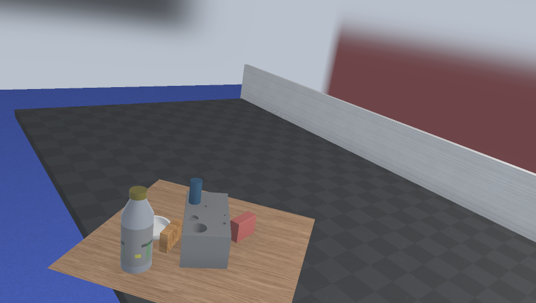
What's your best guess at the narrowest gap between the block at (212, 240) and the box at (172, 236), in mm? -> 4 millimetres.
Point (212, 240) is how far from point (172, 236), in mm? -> 103 millimetres.
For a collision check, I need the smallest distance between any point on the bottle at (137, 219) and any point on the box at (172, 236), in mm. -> 27 millimetres.
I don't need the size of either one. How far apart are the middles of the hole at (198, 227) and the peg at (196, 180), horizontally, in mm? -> 99 millimetres.
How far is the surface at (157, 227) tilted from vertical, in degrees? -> 90 deg.
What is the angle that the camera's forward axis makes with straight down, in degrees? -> 69 deg.
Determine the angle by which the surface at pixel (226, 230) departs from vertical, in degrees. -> 90 deg.
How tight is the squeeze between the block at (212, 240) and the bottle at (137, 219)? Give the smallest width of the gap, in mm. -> 52 millimetres.
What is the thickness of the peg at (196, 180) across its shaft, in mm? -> 25 millimetres.
